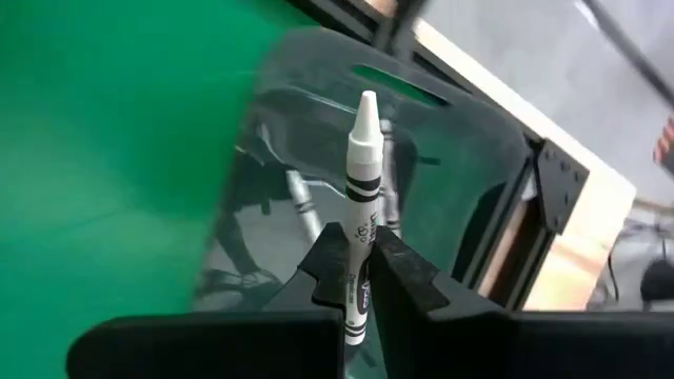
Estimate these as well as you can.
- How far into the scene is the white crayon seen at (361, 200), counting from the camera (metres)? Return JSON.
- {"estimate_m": 0.089}
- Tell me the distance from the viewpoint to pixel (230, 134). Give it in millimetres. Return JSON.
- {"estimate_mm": 200}
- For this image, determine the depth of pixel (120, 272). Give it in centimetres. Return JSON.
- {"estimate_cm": 19.0}
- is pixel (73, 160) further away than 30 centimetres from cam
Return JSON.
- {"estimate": false}
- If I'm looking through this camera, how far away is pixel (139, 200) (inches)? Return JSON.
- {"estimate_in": 7.4}
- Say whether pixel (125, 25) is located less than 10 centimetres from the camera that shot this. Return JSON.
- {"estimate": false}
